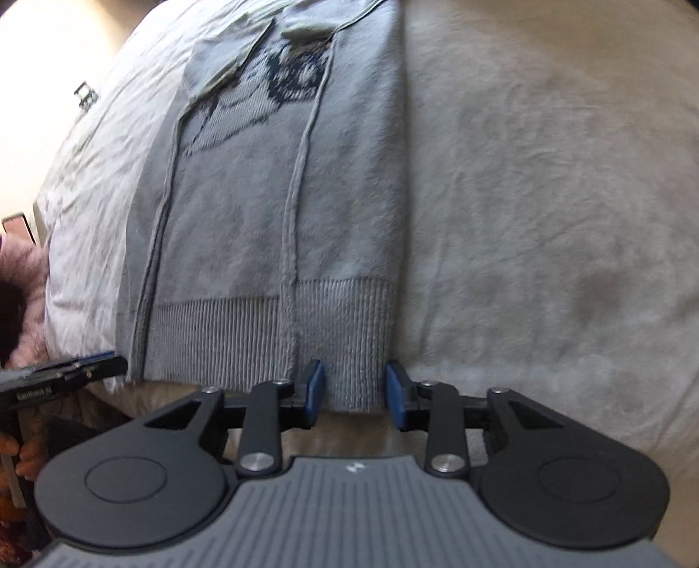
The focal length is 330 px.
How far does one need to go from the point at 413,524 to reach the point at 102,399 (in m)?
0.349

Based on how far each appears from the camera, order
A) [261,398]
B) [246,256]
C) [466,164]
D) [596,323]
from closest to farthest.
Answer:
[261,398], [596,323], [466,164], [246,256]

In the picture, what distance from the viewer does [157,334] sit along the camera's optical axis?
0.727 ft

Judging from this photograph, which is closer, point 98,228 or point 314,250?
point 314,250

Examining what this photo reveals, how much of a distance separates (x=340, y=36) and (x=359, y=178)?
0.186 meters

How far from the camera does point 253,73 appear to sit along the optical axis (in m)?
0.279

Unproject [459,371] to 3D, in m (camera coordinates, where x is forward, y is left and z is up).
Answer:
(0.140, -0.049, -0.037)

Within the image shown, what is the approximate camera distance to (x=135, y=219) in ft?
0.926

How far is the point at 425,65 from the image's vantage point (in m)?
0.200

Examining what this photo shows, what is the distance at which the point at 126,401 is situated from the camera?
0.757 ft

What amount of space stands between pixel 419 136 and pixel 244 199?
0.129m

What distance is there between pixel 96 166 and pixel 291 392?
0.622 m

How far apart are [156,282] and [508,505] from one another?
0.281 meters

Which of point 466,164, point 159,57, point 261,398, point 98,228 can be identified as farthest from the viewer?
point 159,57

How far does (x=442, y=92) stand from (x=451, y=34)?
0.287 feet

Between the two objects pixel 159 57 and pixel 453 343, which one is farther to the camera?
pixel 159 57

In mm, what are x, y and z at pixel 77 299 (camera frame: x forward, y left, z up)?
(311, 360, -12)

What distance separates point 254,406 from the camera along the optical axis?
79 mm

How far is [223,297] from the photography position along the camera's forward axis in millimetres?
202

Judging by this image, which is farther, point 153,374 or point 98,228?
point 98,228

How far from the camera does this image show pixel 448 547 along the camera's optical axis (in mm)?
35

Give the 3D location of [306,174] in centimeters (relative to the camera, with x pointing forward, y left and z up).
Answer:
(20.2, 3.0, 7.6)

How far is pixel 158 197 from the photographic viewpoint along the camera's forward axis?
27.5cm
